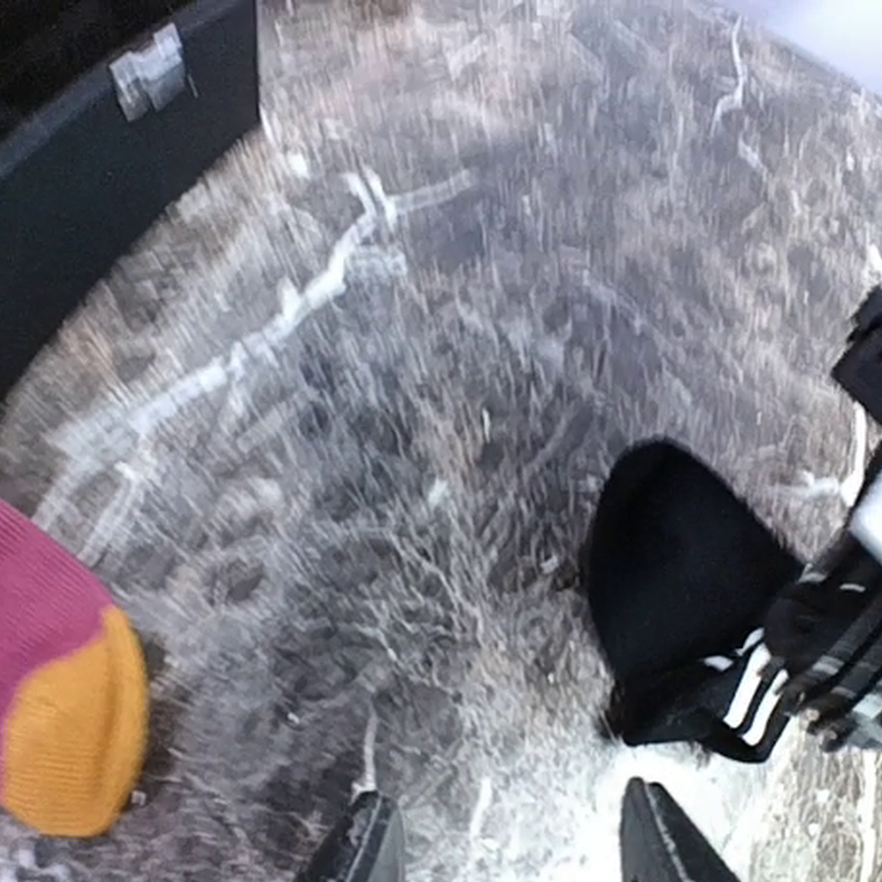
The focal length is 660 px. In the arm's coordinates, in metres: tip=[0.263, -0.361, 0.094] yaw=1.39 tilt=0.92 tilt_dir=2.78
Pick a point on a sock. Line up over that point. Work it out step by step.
Sock: at (18, 655)
Spot straight below the gripper: (446, 802)
Gap right in the image ≈ -0.120 m
Gap up in the image ≈ 0.027 m
Image right, in the arm's axes = (cos(yaw), sin(yaw)) = (cos(1.39), sin(1.39)) = (0.180, 0.984)
Image up, in the arm's axes = (-sin(yaw), cos(yaw)) = (-0.984, 0.180)
Move = gap right × image right + gap up × image up = -0.120 × (0.180, 0.984) + 0.027 × (-0.984, 0.180) = (-0.048, -0.113) m
Goal = tip + move = (0.263, -0.361) + (-0.048, -0.113) = (0.215, -0.474) m
Length of the move = √((-0.048)² + (-0.113)²) = 0.123 m
Lined up before the move (within 0.02 m)? 0.123 ≥ 0.02, so no
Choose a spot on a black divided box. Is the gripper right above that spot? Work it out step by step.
Black divided box: at (56, 120)
Spot straight below the gripper: (446, 802)
Gap right in the image ≈ -0.131 m
Gap up in the image ≈ 0.164 m
Image right, in the arm's axes = (cos(yaw), sin(yaw)) = (cos(1.39), sin(1.39)) = (0.180, 0.984)
Image up, in the arm's axes = (-sin(yaw), cos(yaw)) = (-0.984, 0.180)
Move = gap right × image right + gap up × image up = -0.131 × (0.180, 0.984) + 0.164 × (-0.984, 0.180) = (-0.185, -0.099) m
Goal = tip + move = (0.263, -0.361) + (-0.185, -0.099) = (0.078, -0.460) m
Length of the move = √((-0.185)² + (-0.099)²) = 0.210 m
Lined up (within 0.02 m)? 0.210 ≥ 0.02, so no
